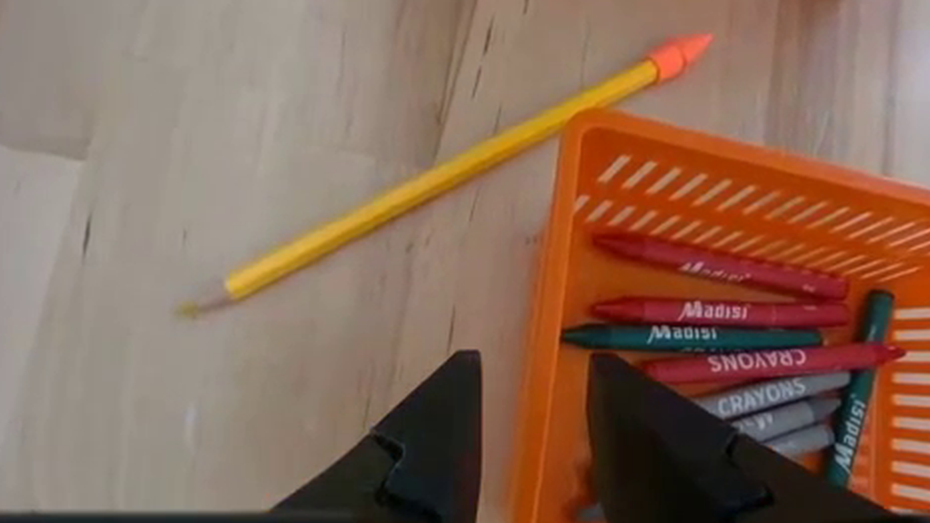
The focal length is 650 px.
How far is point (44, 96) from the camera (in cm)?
17.3
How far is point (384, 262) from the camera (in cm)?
18.7
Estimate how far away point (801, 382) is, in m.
0.203
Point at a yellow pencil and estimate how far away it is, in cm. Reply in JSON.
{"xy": [444, 172], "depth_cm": 19.0}
